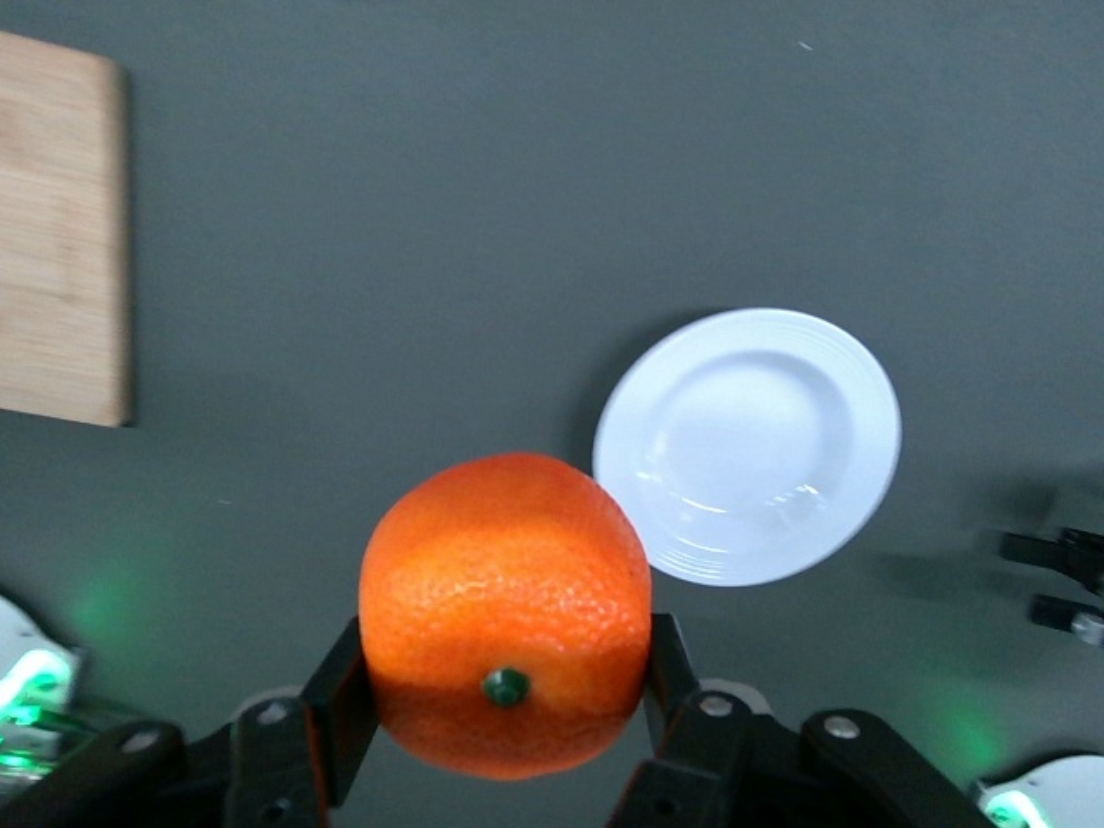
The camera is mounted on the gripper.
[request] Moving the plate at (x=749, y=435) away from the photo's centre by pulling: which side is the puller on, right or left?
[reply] Right.
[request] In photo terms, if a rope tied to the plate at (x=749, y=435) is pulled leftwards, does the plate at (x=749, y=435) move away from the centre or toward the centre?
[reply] Toward the centre.
